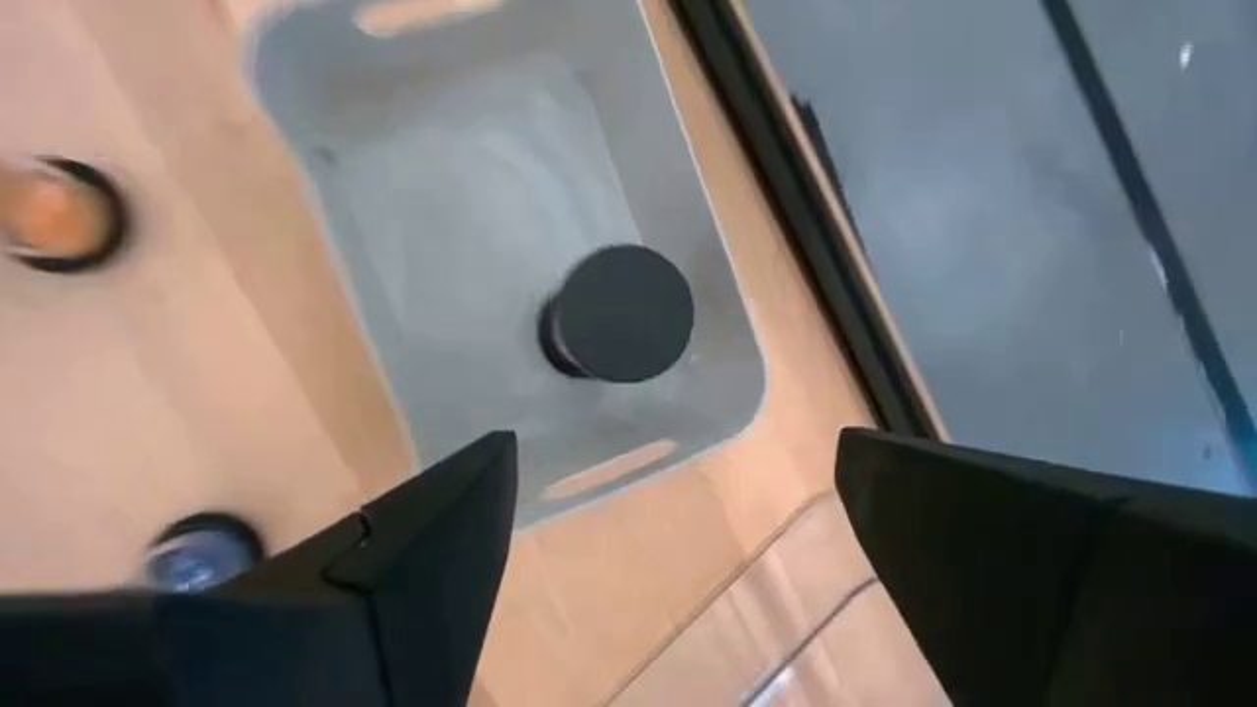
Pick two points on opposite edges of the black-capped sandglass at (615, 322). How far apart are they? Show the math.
Real size ≈ 4.6 cm
Endpoints: (611, 382), (621, 245)
Apparent size = √((621 − 611)² + (382 − 245)²) = 137 px
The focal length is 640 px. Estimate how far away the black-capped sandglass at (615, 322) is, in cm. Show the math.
Distance = focal length × real size / apparent size = 640 × 4.6 / 137 = 21.5 cm
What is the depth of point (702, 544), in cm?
32.9
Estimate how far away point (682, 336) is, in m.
0.218
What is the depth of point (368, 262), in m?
0.289
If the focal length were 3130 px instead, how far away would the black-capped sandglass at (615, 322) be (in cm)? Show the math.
Distance = focal length × real size / apparent size = 3130 × 4.6 / 137 = 105.1 cm
